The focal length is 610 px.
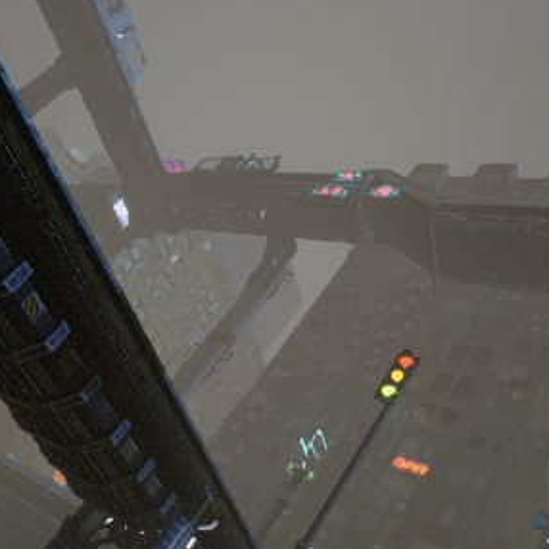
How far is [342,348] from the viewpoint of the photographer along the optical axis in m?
52.2

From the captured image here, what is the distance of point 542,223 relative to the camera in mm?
37713

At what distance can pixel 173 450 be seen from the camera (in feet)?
42.3

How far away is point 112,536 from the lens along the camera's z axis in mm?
14605

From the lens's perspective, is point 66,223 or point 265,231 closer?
point 66,223

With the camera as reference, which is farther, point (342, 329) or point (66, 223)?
point (342, 329)

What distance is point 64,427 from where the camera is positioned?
443 inches

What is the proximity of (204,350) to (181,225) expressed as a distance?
53.9 ft

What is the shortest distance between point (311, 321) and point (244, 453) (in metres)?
14.2

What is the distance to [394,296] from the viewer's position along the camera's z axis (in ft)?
175

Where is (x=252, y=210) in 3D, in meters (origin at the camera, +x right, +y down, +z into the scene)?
(-2.16, -4.79, 50.89)

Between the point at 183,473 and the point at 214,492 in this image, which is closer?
the point at 183,473

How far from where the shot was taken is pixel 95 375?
1090 cm

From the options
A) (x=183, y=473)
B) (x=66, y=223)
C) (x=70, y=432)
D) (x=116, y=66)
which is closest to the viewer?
(x=66, y=223)

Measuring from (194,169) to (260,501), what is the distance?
2918cm

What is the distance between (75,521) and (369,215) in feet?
121

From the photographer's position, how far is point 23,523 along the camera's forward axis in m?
30.8

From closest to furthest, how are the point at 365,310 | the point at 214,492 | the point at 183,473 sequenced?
1. the point at 183,473
2. the point at 214,492
3. the point at 365,310

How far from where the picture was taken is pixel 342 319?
5343 cm

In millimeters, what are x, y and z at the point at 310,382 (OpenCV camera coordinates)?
(2559, 8853, 49951)

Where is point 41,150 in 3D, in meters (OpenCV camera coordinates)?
(-3.38, -1.77, 8.73)

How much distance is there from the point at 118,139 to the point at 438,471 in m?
36.8

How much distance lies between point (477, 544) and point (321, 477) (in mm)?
9959
